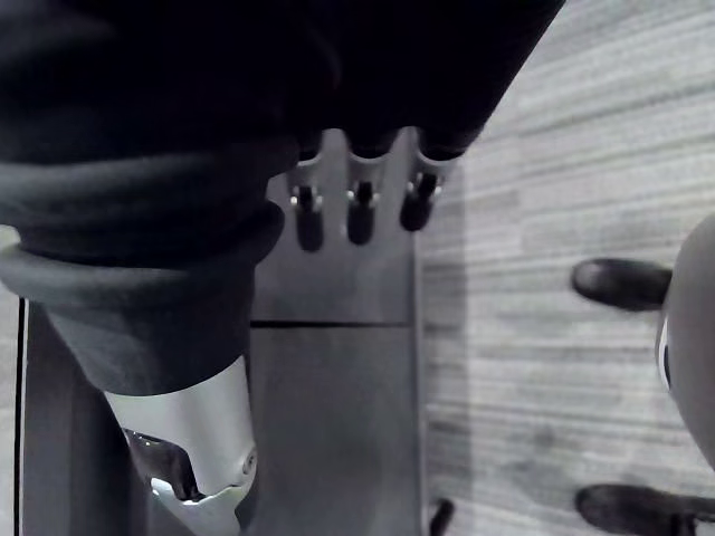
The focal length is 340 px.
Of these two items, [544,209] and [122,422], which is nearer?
[122,422]

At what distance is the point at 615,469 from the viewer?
1.501ft

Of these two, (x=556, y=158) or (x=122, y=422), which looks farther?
(x=556, y=158)

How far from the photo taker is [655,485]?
434 millimetres

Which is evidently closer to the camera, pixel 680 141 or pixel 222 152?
pixel 222 152

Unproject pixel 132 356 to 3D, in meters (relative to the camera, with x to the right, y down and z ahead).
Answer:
(-0.041, 0.014, 0.063)

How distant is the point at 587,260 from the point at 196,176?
1.875ft

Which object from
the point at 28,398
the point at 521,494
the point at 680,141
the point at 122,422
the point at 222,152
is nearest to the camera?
the point at 222,152

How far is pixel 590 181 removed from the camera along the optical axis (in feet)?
1.598

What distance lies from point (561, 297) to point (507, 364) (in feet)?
0.430

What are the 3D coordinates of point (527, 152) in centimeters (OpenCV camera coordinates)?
(28.4, -20.1, 53.3)

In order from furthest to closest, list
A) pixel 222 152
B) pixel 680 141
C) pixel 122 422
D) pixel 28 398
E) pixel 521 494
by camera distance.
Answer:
pixel 521 494 > pixel 680 141 > pixel 28 398 > pixel 122 422 > pixel 222 152

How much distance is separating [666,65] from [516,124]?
0.192 m

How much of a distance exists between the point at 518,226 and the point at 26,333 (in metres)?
0.579

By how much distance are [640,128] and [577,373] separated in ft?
1.154

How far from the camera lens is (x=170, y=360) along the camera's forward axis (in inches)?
2.56

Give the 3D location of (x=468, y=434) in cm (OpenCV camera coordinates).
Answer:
(20.3, 26.3, 56.8)

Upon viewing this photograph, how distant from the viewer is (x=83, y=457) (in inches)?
5.05

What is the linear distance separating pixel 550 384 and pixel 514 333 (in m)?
0.088

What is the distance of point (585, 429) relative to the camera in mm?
478

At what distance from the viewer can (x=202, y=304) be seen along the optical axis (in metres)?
0.063

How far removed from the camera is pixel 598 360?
0.475m

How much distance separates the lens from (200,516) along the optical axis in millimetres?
81
